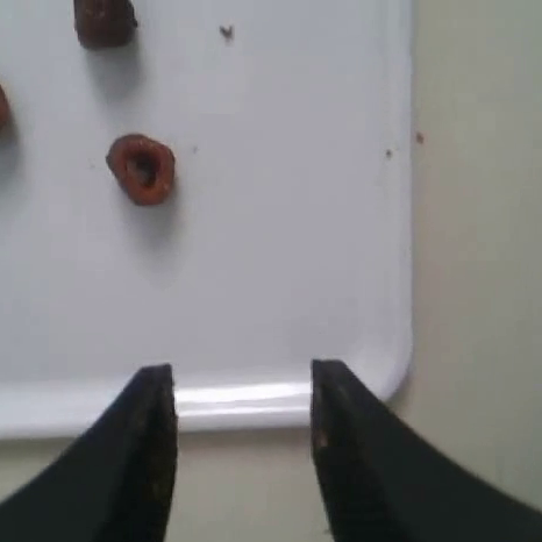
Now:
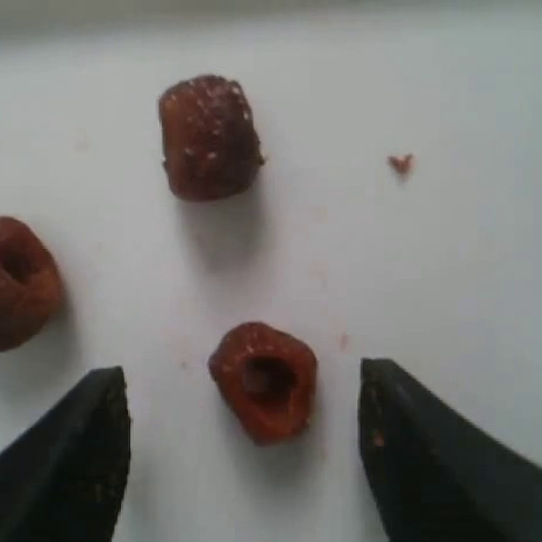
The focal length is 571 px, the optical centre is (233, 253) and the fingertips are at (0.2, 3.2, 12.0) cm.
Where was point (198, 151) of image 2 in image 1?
[94, 11]
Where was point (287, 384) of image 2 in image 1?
[155, 168]
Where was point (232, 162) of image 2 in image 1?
[113, 18]
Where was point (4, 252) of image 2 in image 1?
out of view
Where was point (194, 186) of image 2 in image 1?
[92, 37]
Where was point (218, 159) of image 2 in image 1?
[106, 17]
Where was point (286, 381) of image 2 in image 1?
[154, 166]
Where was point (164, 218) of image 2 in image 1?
[75, 63]
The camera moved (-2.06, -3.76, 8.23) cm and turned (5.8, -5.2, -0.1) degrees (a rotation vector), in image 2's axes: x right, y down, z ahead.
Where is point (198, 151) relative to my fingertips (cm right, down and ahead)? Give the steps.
Same point in image 1: (94, 11)
Lens distortion: small
Without the rotation = (94, 11) rotated by (-5.8, 5.2, 0.1) degrees = (152, 80)
Disparity in y = 80 - 151 = -71 px
Pixels from centre = 80 - 253 = -173 px
Depth = (focal length × move down - pixels from centre × move ahead) / disparity = (571 × (-3.76) - (-173) × 8.23) / (-71) = (-2146.96 - (-1423.79)) / (-71) = -723.17 / (-71) = 10.2 cm
Right of the camera = (x - centre x) × depth / focal length = (198 - 233) × 10.2 / 571 = -0.6 cm
Down from the camera = (y - centre y) × depth / focal length = (151 - 253) × 10.2 / 571 = -1.8 cm
Offset = (right, down, depth) - fingertips = (-0.6, -1.8, 10.2) - (0.2, 3.2, 12.0) = (-0.8, -5.0, -1.8) cm
Is that point where the fingertips would close? no
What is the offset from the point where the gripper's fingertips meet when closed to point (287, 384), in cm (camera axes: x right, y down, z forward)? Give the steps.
Same point in image 1: (155, 168)
Lens distortion: small
Without the rotation = (155, 168) rotated by (-5.8, 5.2, 0.1) degrees = (208, 227)
Disparity in y = 227 - 384 = -157 px
Pixels from centre = 227 - 253 = -26 px
Depth = (focal length × move down - pixels from centre × move ahead) / disparity = (571 × (-3.76) - (-26) × 8.23) / (-157) = (-2146.96 - (-213.98)) / (-157) = -1932.98 / (-157) = 12.3 cm
Right of the camera = (x - centre x) × depth / focal length = (287 - 233) × 12.3 / 571 = 1.2 cm
Down from the camera = (y - centre y) × depth / focal length = (384 - 253) × 12.3 / 571 = 2.8 cm
Offset = (right, down, depth) - fingertips = (1.2, 2.8, 12.3) - (0.2, 3.2, 12.0) = (1.0, -0.4, 0.3) cm
Is that point where the fingertips would close? maybe
